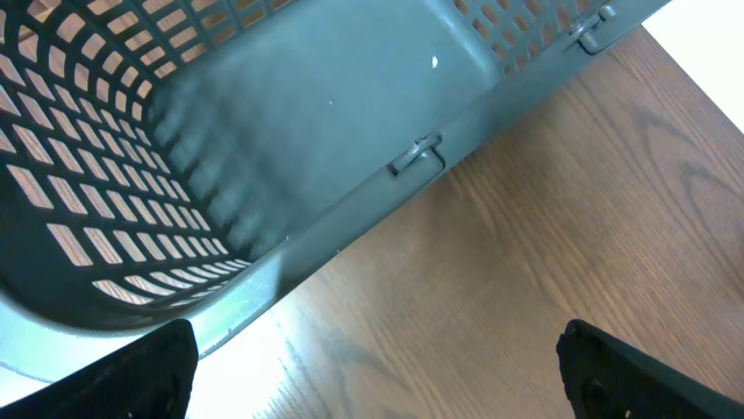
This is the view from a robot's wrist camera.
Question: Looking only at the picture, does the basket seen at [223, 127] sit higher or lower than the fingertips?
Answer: Higher

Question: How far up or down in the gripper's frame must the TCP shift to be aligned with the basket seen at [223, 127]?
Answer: Down by 1.3 in

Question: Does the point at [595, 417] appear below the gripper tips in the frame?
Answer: Yes

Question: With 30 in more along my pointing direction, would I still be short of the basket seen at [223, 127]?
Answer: No

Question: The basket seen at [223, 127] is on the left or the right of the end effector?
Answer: left

